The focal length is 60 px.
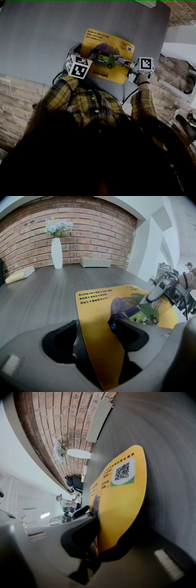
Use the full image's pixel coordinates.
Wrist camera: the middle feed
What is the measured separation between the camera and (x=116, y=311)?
138mm

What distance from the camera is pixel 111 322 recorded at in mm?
116

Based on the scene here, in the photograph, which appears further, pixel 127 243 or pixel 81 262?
pixel 127 243

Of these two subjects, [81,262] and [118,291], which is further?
[81,262]

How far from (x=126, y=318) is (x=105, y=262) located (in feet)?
1.471

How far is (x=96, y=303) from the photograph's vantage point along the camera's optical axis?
15.2 centimetres

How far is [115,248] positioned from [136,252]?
11.15 inches

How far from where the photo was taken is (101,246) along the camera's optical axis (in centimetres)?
46.6

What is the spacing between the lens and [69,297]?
0.156 metres

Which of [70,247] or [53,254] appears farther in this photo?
[70,247]

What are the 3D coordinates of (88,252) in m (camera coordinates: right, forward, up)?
(-0.081, 0.462, 0.392)

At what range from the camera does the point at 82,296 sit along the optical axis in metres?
0.165

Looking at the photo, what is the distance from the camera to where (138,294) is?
0.212 m

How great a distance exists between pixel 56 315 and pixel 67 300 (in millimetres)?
51

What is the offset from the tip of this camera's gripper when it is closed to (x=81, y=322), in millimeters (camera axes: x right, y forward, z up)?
(-37, -5, -8)

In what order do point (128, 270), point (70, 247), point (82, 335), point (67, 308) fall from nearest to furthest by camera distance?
point (82, 335)
point (67, 308)
point (70, 247)
point (128, 270)

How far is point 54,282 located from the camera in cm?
20.3

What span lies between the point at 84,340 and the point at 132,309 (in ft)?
0.459

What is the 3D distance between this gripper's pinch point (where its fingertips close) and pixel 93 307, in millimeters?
36

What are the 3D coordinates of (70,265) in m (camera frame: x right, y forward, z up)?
(-0.239, 0.436, 0.251)

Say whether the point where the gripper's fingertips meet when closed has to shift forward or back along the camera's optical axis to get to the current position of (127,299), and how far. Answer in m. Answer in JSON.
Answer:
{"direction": "forward", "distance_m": 0.066}

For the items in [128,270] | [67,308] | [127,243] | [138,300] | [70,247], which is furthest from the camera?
[128,270]

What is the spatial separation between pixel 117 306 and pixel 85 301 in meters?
0.088

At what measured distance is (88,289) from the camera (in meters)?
0.197

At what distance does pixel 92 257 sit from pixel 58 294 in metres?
0.419

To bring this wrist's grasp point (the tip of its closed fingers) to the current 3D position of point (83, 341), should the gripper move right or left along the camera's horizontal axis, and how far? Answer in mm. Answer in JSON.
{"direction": "left", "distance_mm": 27}

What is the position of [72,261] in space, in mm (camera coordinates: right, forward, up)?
(-237, 462, 300)
